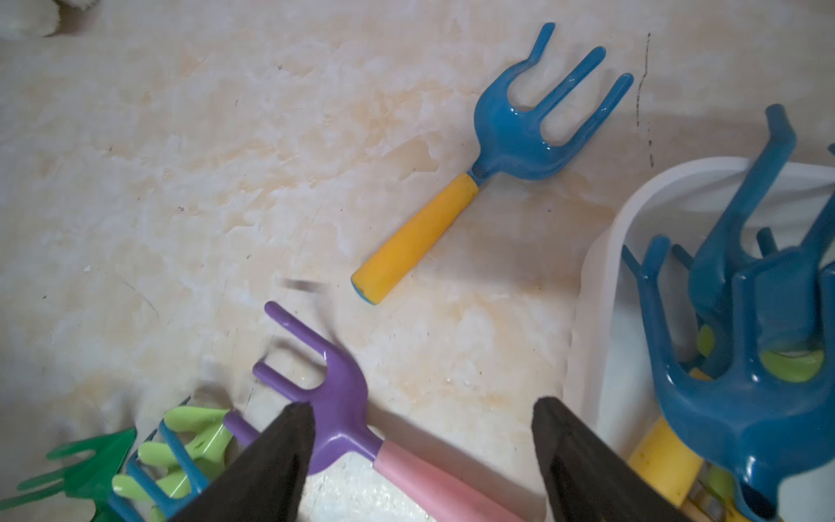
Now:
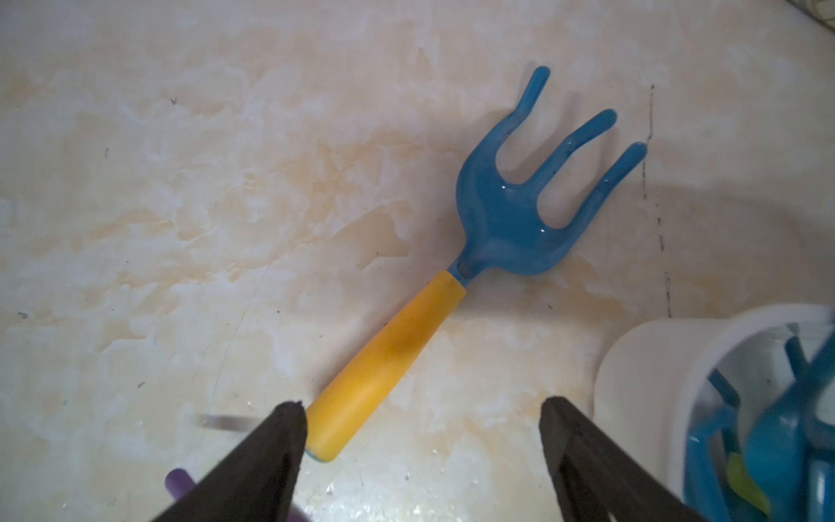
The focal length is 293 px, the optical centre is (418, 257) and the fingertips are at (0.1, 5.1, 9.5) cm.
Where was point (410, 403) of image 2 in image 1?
[433, 279]
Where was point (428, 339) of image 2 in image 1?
[448, 225]
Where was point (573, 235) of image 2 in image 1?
[570, 152]
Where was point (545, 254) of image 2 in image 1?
[545, 165]
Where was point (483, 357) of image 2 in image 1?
[492, 247]
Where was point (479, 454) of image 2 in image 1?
[485, 321]
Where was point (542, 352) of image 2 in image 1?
[540, 246]
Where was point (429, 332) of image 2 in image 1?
[449, 220]
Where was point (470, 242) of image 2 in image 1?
[484, 153]
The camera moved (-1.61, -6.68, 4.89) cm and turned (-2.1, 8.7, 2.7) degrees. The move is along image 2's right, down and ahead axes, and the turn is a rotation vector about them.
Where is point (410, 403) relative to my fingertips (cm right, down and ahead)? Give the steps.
Same point in image 1: (433, 279)
Lens distortion: small
With the camera's turn undone = (433, 279) rotated by (2.1, -8.7, -2.7) degrees = (389, 269)
Shift in y = 269 - 403 = -134 px
Pixels from centre = 269 - 257 = 12 px
Depth = (focal length * move down - pixels from centre * move ahead) / shift = (293 * (-6.68) - 12 * 4.89) / (-134) = (-1957.24 - 58.68) / (-134) = -2015.92 / (-134) = 15.0 cm
Right of the camera: about -0.5 cm
Down from the camera: about 7.1 cm
From the fingertips = (right, down, depth) - fingertips = (-0.5, 7.1, 15.0) - (0.1, 5.1, 9.5) = (-0.6, 2.0, 5.5) cm
Between the fingers? no
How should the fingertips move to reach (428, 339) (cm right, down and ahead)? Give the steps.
Same point in image 1: (448, 225)
Lens distortion: small
With the camera's turn undone = (448, 225) rotated by (2.1, -8.7, -2.7) degrees = (402, 214)
Shift in y = 214 - 339 = -125 px
Pixels from centre = 214 - 257 = -43 px
Depth = (focal length * move down - pixels from centre * move ahead) / shift = (293 * (-6.68) - (-43) * 4.89) / (-125) = (-1957.24 - (-210.27)) / (-125) = -1746.97 / (-125) = 14.0 cm
Right of the camera: about 0.4 cm
Down from the camera: about 3.7 cm
From the fingertips = (right, down, depth) - fingertips = (0.4, 3.7, 14.0) - (0.1, 5.1, 9.5) = (0.3, -1.4, 4.5) cm
Between the fingers? no
